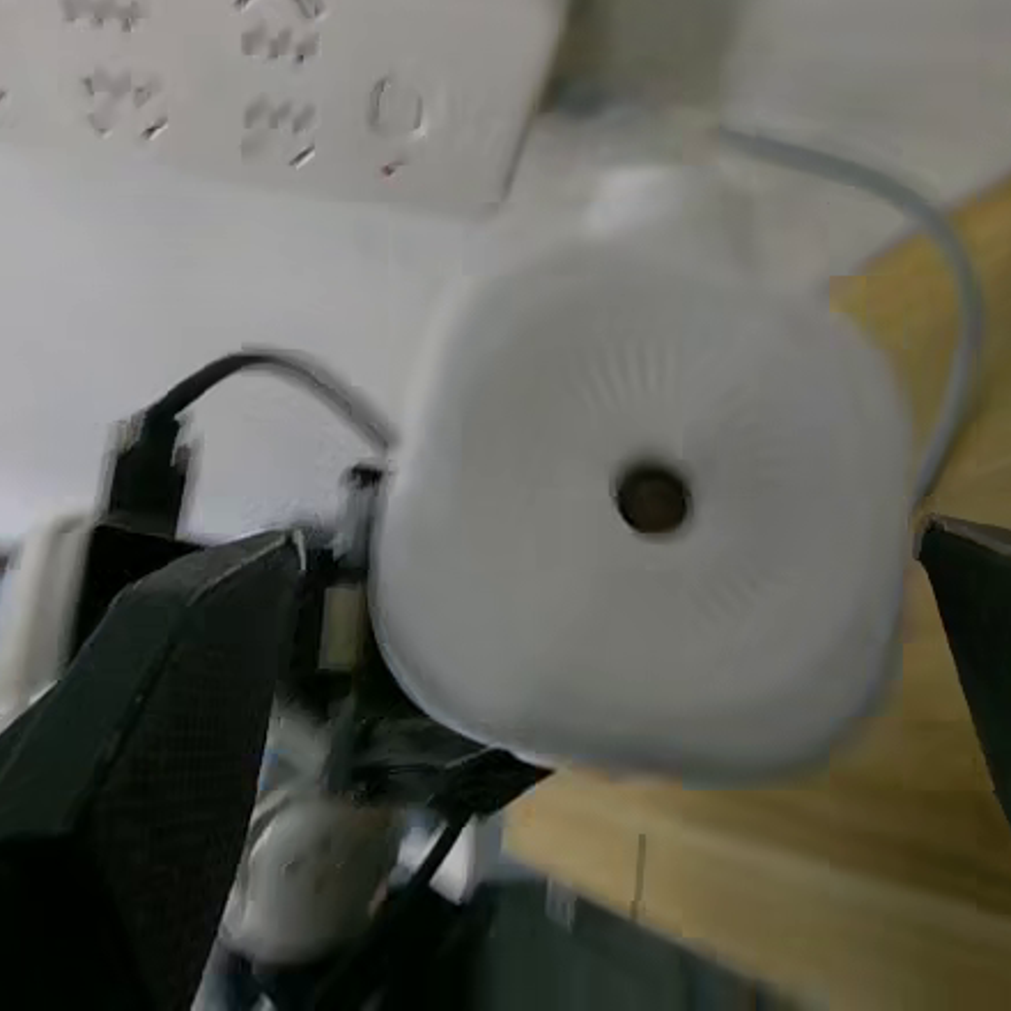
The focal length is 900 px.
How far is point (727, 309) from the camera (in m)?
0.096
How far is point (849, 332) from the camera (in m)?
0.097
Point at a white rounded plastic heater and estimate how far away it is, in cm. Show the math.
Location: (639, 561)
Edges: (404, 446), (907, 515)
Apparent span = sqrt((907 - 404)^2 + (515 - 446)^2) = 508 px
True span: about 5.4 cm
Distance from the camera = focal length * true span / apparent span = 900 * 5.4 / 508 = 9.6 cm
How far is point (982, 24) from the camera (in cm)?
24.8
